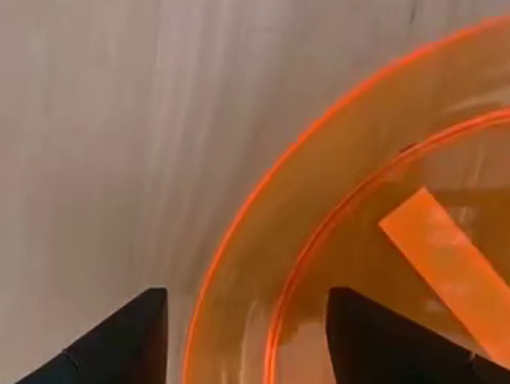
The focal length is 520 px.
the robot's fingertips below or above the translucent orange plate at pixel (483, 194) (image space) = below
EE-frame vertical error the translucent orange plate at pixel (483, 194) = up by 26 mm
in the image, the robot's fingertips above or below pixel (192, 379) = above
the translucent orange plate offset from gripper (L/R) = right by 49 mm
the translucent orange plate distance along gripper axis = 7 mm
